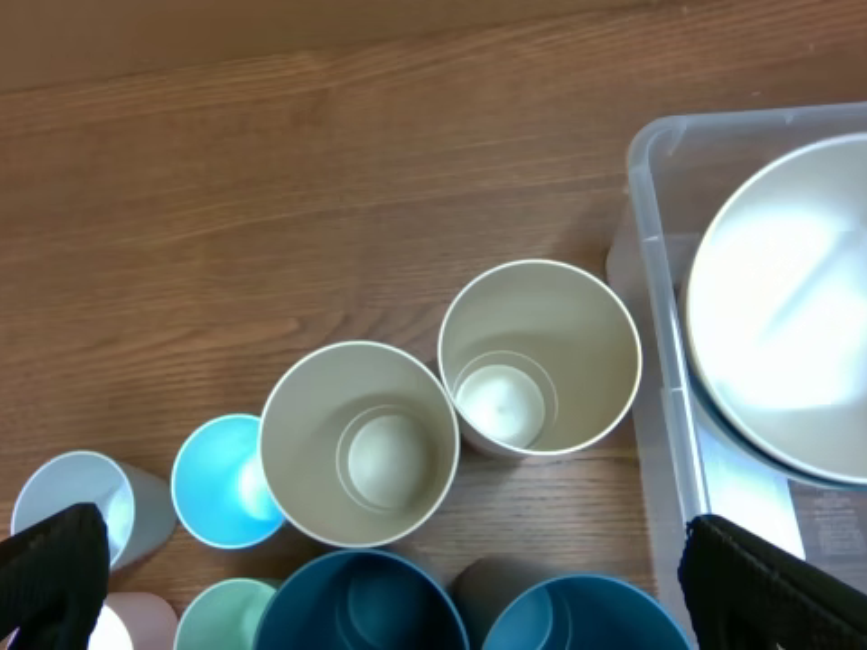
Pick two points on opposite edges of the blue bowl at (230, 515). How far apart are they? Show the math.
Physical size ≈ 7.6 cm
Opposite edges: (207, 423), (237, 548)
Apparent size = √((237 − 207)² + (548 − 423)²) = 129 px
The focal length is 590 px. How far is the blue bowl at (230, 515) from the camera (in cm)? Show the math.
Distance from the camera = focal length × physical size ÷ apparent size = 590 × 7.6 ÷ 129 = 34.8 cm
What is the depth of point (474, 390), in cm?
41.7
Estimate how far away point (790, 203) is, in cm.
33.7
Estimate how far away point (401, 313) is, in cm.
45.2
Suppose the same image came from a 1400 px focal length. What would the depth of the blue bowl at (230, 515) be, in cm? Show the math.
Distance from the camera = focal length × physical size ÷ apparent size = 1400 × 7.6 ÷ 129 = 82.5 cm
